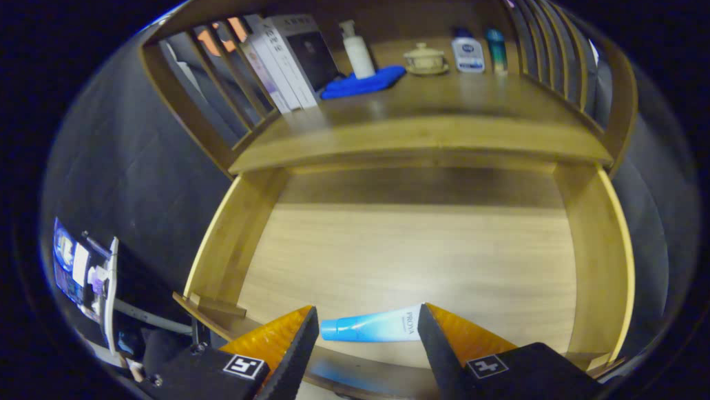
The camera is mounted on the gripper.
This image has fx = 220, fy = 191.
Comparing how far pixel (343, 181) and the wooden cabinet at (421, 145) are from the camera, the farther is pixel (343, 181).
Comparing how far pixel (221, 117) and pixel (466, 265) are from the camera, the farther is pixel (221, 117).
Comparing how far pixel (293, 209) and pixel (295, 323) are from the camera, the farther is pixel (293, 209).
In the real scene, pixel (246, 167) and the wooden cabinet at (421, 145) are separated by 9.8 inches, point to point.
The distance between the lens and pixel (223, 94) is 11.4 inches.
The distance between the camera and pixel (246, 167) comes out to 12.0 inches.
Measured in 3D, the distance from pixel (223, 94) to pixel (221, 117) is 29.9 inches.
